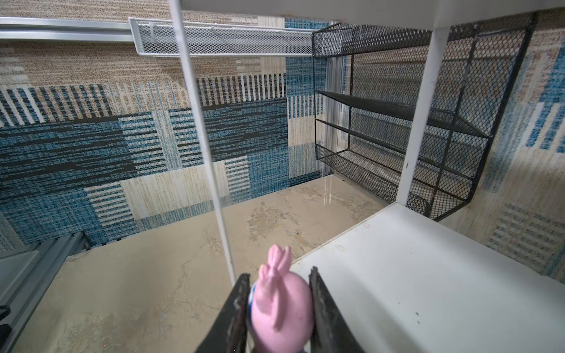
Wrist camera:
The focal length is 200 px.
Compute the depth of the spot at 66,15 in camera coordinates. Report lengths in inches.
~14.2 inches.
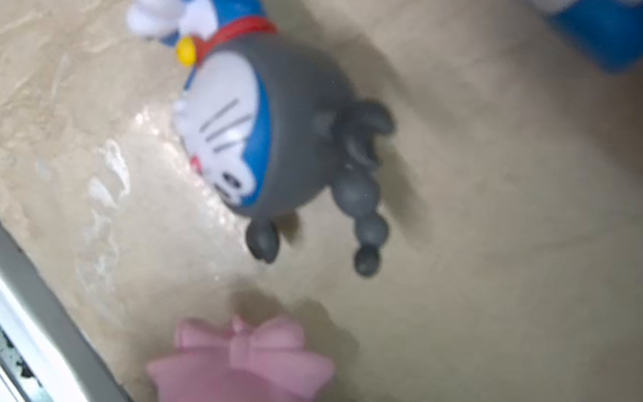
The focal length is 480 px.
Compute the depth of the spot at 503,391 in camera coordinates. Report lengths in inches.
~3.9 inches.
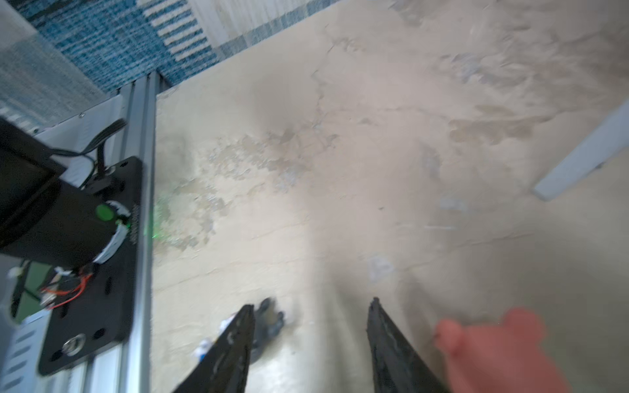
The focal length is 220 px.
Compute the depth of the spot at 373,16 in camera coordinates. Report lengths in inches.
~12.5 inches.
